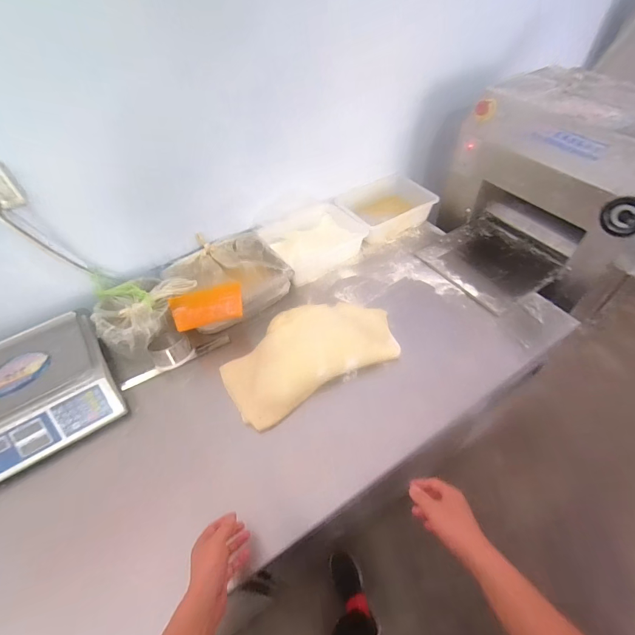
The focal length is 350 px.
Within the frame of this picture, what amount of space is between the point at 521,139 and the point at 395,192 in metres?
0.413

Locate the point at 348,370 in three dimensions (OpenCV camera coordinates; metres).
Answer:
(0.081, 0.136, 0.907)

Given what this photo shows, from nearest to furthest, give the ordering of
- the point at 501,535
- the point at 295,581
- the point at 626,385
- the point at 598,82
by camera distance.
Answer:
the point at 598,82 < the point at 295,581 < the point at 501,535 < the point at 626,385

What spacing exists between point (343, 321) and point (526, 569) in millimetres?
1309

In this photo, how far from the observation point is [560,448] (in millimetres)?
1484

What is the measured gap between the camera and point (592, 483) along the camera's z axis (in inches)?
55.31

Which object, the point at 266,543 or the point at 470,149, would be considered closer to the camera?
the point at 470,149

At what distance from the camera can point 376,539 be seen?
4.363ft

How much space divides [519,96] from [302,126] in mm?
743

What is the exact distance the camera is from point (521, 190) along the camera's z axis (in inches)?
43.71

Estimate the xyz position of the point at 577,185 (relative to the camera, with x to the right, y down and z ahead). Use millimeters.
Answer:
(714, -363, 965)

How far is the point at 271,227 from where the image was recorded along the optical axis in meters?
1.199

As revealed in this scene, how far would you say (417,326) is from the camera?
109.3 cm

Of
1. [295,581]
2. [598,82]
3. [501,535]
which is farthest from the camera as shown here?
[501,535]

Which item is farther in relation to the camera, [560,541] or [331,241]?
[560,541]

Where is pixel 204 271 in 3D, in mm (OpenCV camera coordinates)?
(-351, -142, 1089)

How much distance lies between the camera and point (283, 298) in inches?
43.58

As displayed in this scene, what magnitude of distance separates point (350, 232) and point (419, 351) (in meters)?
0.471

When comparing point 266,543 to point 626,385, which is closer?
point 266,543

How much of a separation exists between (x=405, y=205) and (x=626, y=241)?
33.48 inches

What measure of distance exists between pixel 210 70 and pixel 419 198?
82.9 cm

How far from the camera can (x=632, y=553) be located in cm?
129.7

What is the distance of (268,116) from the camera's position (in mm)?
1332
